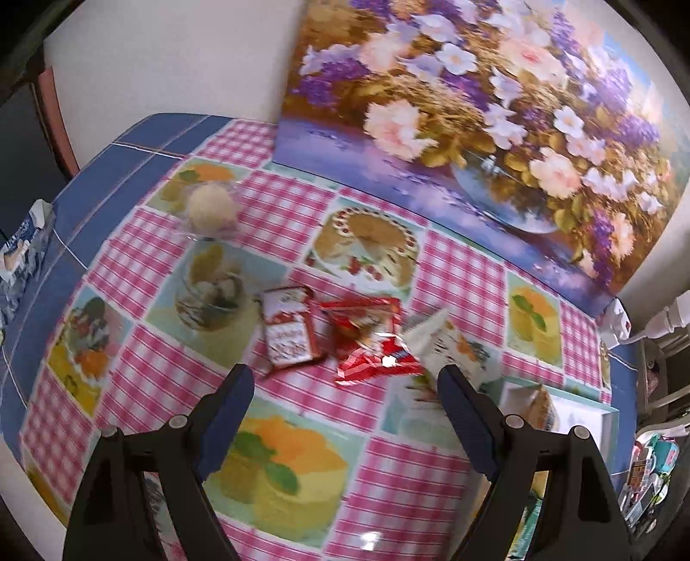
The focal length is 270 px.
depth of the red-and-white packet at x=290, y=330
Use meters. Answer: 0.210 meters.
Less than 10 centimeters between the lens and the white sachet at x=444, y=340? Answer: No.
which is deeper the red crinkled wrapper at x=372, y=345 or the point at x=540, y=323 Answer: The point at x=540, y=323.
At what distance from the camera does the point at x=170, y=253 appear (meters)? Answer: 0.250 meters.
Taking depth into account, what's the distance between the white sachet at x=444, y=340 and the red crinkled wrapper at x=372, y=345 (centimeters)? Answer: 8.4 centimeters.
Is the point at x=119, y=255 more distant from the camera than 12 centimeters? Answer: Yes.
